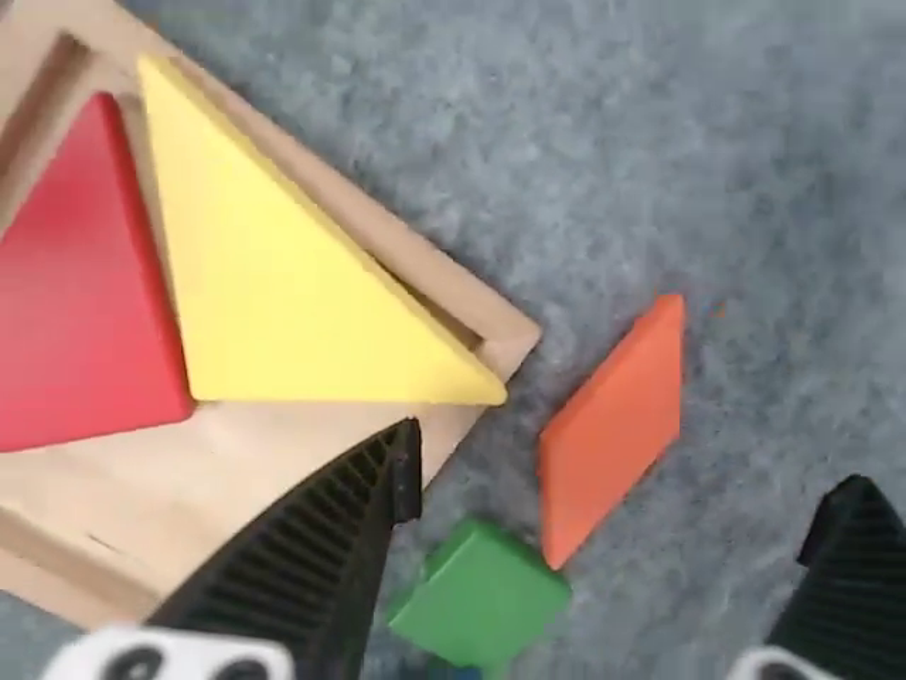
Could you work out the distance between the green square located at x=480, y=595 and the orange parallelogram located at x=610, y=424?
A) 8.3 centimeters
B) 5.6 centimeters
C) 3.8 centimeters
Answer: B
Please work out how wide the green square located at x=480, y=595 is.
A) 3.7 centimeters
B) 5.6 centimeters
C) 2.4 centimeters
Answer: A
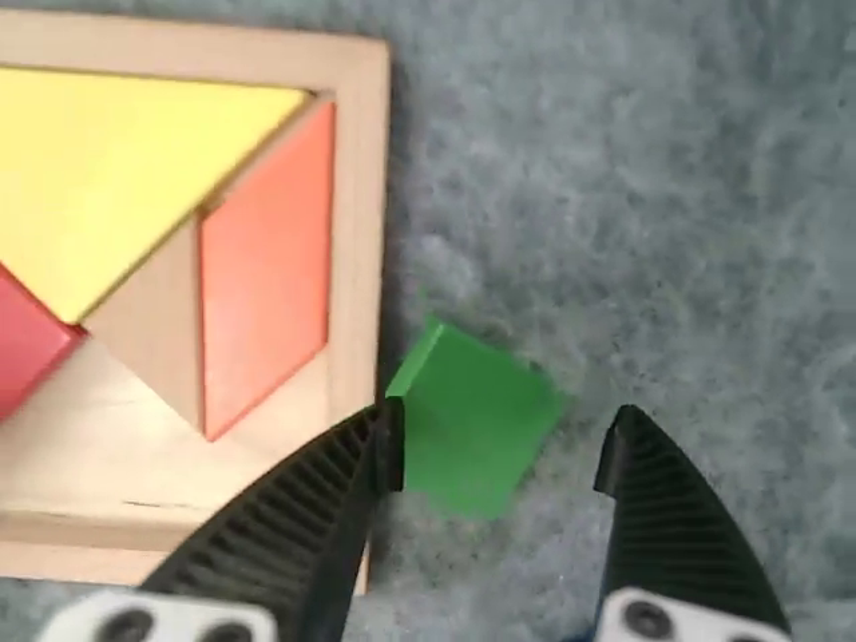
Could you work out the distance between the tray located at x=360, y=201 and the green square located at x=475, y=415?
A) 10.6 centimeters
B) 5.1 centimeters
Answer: B
